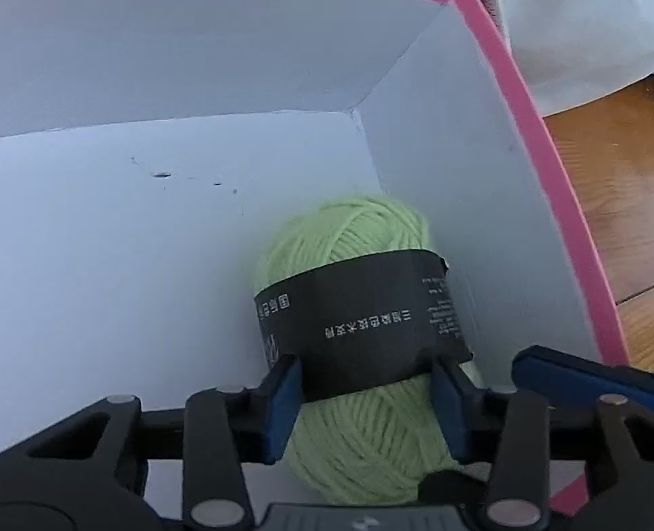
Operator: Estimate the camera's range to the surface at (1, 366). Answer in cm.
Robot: Close to 17.0 cm.
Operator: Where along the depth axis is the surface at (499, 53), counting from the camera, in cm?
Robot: The camera is 17.9 cm from the surface at (499, 53).
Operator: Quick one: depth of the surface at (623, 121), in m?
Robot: It's about 0.427 m away.
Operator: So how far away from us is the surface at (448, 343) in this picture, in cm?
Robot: The surface at (448, 343) sits about 15.6 cm away.
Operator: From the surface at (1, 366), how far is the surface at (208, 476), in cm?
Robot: Around 15.1 cm.
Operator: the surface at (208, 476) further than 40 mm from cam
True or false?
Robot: True.
